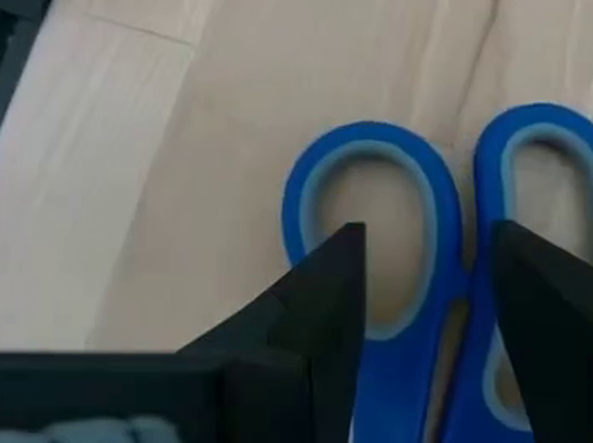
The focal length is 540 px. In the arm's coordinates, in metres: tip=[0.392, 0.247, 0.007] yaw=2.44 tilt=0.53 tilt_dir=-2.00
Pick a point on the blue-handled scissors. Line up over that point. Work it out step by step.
Blue-handled scissors: pixel (444, 234)
Where the gripper would land: (428, 240)
Offset right in the picture ≈ 0.003 m
Offset up in the picture ≈ 0.001 m
Picture right, in the arm's axes = (cos(yaw), sin(yaw)) = (cos(2.44), sin(2.44)) = (-0.764, 0.645)
Picture up, in the arm's axes = (-sin(yaw), cos(yaw)) = (-0.645, -0.764)
Move = offset right * picture right + offset up * picture up = 0.003 * (-0.764, 0.645) + 0.001 * (-0.645, -0.764) = (-0.003, 0.001) m
Goal = tip + move = (0.392, 0.247) + (-0.003, 0.001) = (0.389, 0.248) m
Length of the move = sqrt((-0.003)^2 + 0.001^2) = 0.003 m
Already lined up (within 0.02 m)? 0.003 < 0.02, so yes
